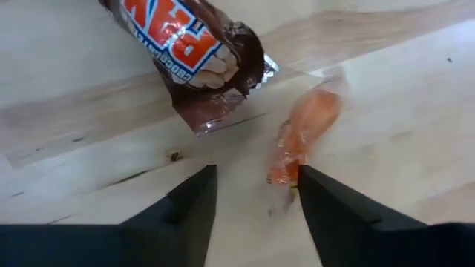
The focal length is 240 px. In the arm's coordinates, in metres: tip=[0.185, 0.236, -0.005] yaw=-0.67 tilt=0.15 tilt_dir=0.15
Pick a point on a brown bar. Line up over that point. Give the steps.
Brown bar: at (200, 51)
Going straight down, the gripper lands at: (258, 170)
Error right in the picture ≈ -0.024 m
Error up in the picture ≈ 0.053 m
Picture right, in the arm's axes = (cos(yaw), sin(yaw)) = (cos(-0.67), sin(-0.67)) = (0.784, -0.621)
Picture up, in the arm's axes = (-sin(yaw), cos(yaw)) = (0.621, 0.784)
Move = error right · picture right + error up · picture up = -0.024 · (0.784, -0.621) + 0.053 · (0.621, 0.784) = (0.014, 0.056) m
Goal = tip + move = (0.185, 0.236) + (0.014, 0.056) = (0.199, 0.292) m
Distance to move = √(0.014² + 0.056²) = 0.058 m
Already lined up (within 0.02 m)? 0.058 ≥ 0.02, so no
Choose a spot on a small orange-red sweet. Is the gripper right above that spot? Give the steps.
Small orange-red sweet: at (301, 137)
Going straight down, the gripper lands at: (258, 170)
Error right in the picture ≈ 0.019 m
Error up in the picture ≈ 0.018 m
Picture right, in the arm's axes = (cos(yaw), sin(yaw)) = (cos(-0.67), sin(-0.67)) = (0.784, -0.621)
Picture up, in the arm's axes = (-sin(yaw), cos(yaw)) = (0.621, 0.784)
Move = error right · picture right + error up · picture up = 0.019 · (0.784, -0.621) + 0.018 · (0.621, 0.784) = (0.026, 0.002) m
Goal = tip + move = (0.185, 0.236) + (0.026, 0.002) = (0.211, 0.238) m
Distance to move = √(0.026² + 0.002²) = 0.026 m
Lined up (within 0.02 m)? 0.026 ≥ 0.02, so no
